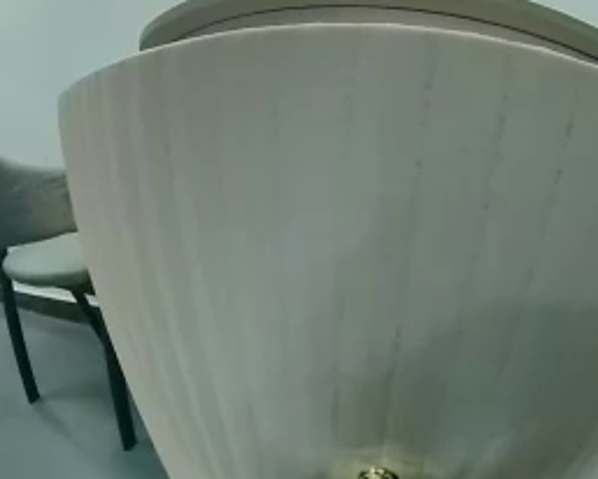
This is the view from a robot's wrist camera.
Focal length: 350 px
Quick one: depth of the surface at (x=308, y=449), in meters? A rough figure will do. 0.09 m
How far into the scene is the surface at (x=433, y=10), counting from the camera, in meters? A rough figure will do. 0.16 m
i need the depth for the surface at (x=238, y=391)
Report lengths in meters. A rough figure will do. 0.10 m
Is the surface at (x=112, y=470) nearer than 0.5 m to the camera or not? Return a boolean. False
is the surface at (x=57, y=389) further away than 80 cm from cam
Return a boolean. True
